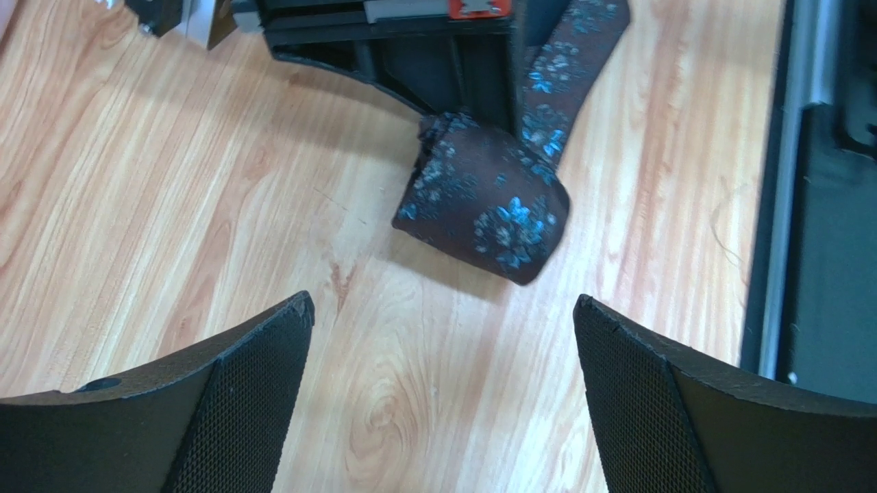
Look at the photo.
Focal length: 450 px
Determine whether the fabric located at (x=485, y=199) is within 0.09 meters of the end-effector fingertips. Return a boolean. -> true
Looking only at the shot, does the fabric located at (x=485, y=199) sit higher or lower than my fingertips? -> higher
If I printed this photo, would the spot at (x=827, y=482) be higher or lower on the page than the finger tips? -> lower
